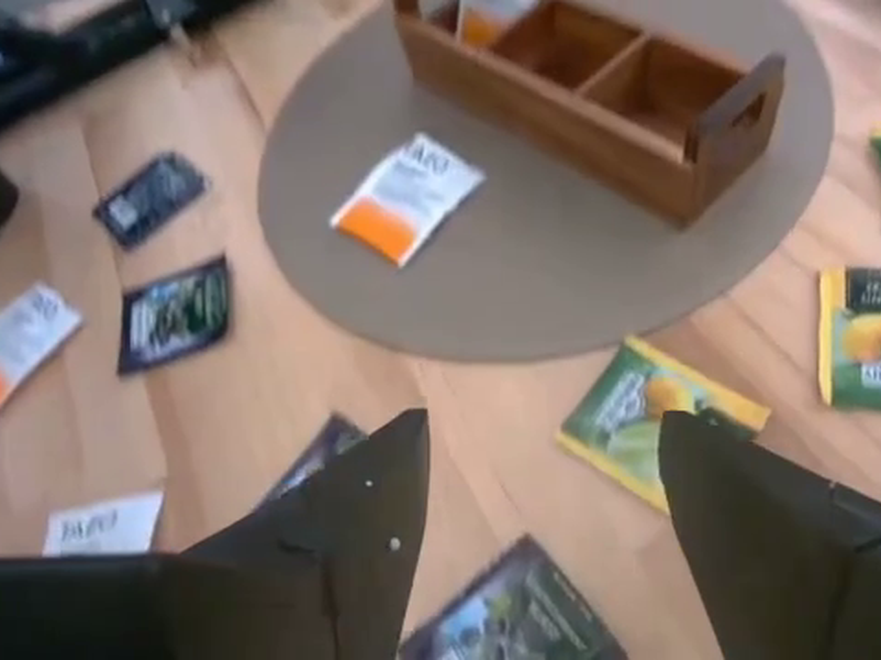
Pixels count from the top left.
**Question:** in this photo, which way does the white-and-orange tea packet at pixel [421, 180] have to slide to end up at the dark packet at pixel [177, 314]: right or left?
(A) right
(B) left
**Answer:** B

**Question:** In the wrist camera image, does the dark packet at pixel [177, 314] need to be moved right or left to be at the wooden tray at pixel [624, 99]?
(A) left
(B) right
**Answer:** B

**Question:** Judging by the image, which way, down or up, should the dark packet at pixel [177, 314] go to reach the wooden tray at pixel [624, 99]?
(A) down
(B) up
**Answer:** B

**Question:** If the fingers spread to 30 mm, is the dark packet at pixel [177, 314] too wide for them?
(A) Yes
(B) No
**Answer:** A

**Question:** Is the white-and-orange tea packet at pixel [421, 180] narrower than a width of 200 mm?
(A) No
(B) Yes
**Answer:** B

